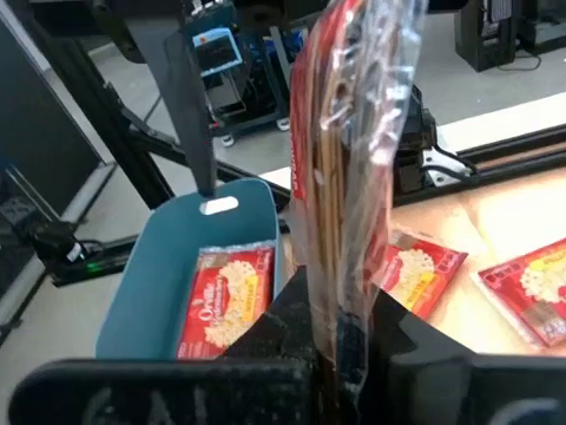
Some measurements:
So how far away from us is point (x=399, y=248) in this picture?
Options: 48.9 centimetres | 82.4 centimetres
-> 48.9 centimetres
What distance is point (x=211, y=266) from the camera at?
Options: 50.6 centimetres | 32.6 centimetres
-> 50.6 centimetres
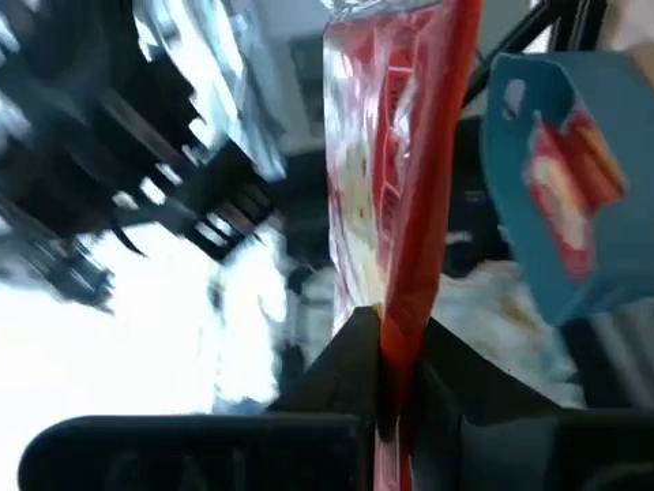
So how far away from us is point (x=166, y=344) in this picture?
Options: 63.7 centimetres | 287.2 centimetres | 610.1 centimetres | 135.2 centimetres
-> 287.2 centimetres
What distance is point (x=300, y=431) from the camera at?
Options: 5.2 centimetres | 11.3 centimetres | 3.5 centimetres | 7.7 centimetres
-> 3.5 centimetres
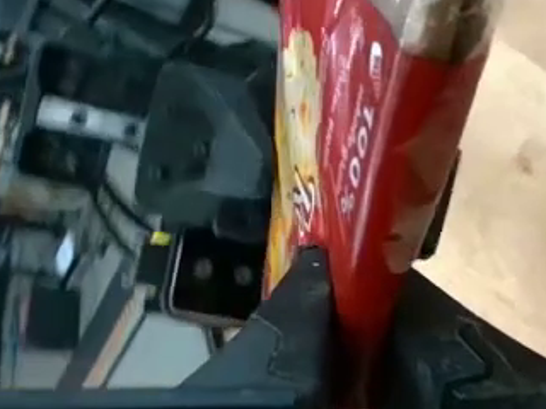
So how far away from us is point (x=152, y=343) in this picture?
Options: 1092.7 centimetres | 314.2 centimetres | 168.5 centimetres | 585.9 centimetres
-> 314.2 centimetres
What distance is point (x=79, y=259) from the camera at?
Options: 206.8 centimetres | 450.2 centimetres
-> 450.2 centimetres
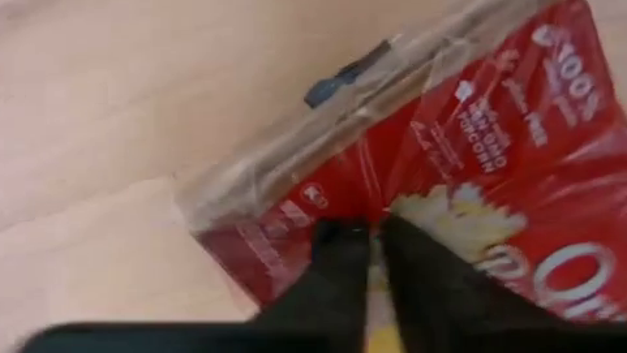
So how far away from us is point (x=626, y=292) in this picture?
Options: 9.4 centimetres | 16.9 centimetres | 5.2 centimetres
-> 9.4 centimetres
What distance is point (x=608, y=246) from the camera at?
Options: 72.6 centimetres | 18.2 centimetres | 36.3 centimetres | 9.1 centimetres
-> 9.1 centimetres
